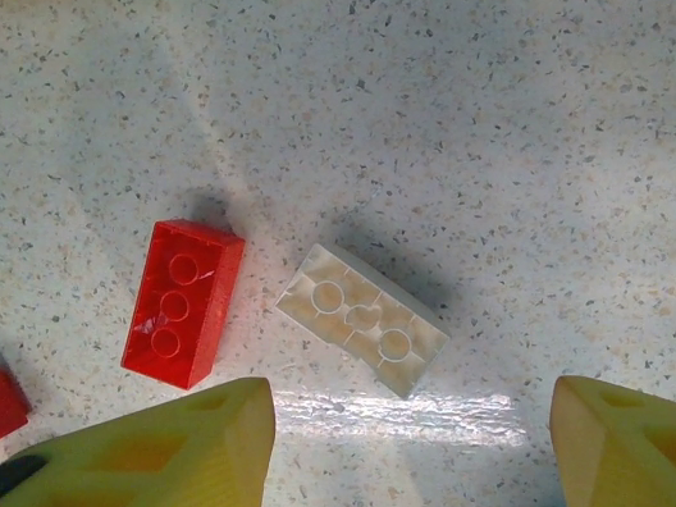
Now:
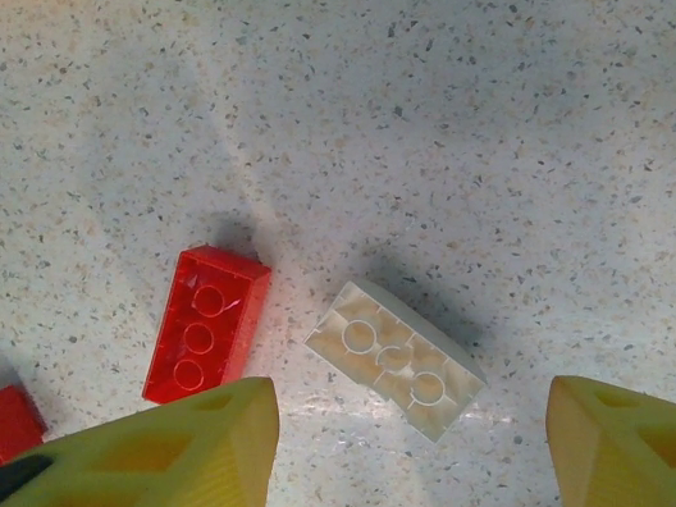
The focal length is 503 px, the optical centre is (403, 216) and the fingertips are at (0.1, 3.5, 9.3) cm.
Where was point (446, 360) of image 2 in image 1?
[412, 317]
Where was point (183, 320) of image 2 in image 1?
[159, 289]
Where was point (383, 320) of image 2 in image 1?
[352, 283]
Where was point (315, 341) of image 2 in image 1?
[287, 305]
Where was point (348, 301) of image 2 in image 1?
[318, 265]
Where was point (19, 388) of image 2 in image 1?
[4, 369]
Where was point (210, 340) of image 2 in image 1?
[185, 307]
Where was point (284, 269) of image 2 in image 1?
[258, 240]
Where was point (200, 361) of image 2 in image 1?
[176, 329]
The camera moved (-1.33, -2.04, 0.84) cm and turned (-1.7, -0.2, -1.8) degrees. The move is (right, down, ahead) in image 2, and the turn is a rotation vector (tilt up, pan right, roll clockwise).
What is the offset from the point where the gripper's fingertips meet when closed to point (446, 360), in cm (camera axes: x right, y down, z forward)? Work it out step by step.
In image 1: (412, 317)
Lens distortion: small
Corrected for the turn = (412, 317) rotated by (1.7, 0.2, 1.8) degrees = (411, 302)
Parallax in y = 302 − 360 = -58 px
Pixels from centre = 302 − 216 = 86 px
Depth = (focal length × move down − pixels from centre × move ahead) / parallax = (503 × (-2.04) − 86 × 0.84) / (-58) = (-1026.12 − 72.24) / (-58) = -1098.36 / (-58) = 18.9 cm
Right of the camera = (x − centre x) × depth / focal length = (446 − 403) × 18.9 / 503 = 1.6 cm
Down from the camera = (y − centre y) × depth / focal length = (360 − 216) × 18.9 / 503 = 5.4 cm
Offset = (right, down, depth) − fingertips = (1.6, 5.4, 18.9) − (0.1, 3.5, 9.3) = (1.5, 1.9, 9.6) cm
Would closing now pinch that exact spot? no
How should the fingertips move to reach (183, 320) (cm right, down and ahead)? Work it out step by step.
In image 1: (159, 289)
Lens distortion: small
Corrected for the turn = (159, 289) rotated by (1.7, 0.2, 1.8) degrees = (160, 266)
Parallax in y = 266 − 320 = -54 px
Pixels from centre = 266 − 216 = 50 px
Depth = (focal length × move down − pixels from centre × move ahead) / parallax = (503 × (-2.04) − 50 × 0.84) / (-54) = (-1026.12 − 42) / (-54) = -1068.12 / (-54) = 19.8 cm
Right of the camera = (x − centre x) × depth / focal length = (183 − 403) × 19.8 / 503 = -8.7 cm
Down from the camera = (y − centre y) × depth / focal length = (320 − 216) × 19.8 / 503 = 4.1 cm
Offset = (right, down, depth) − fingertips = (-8.7, 4.1, 19.8) − (0.1, 3.5, 9.3) = (-8.8, 0.6, 10.5) cm
Would closing now pinch that exact spot? no
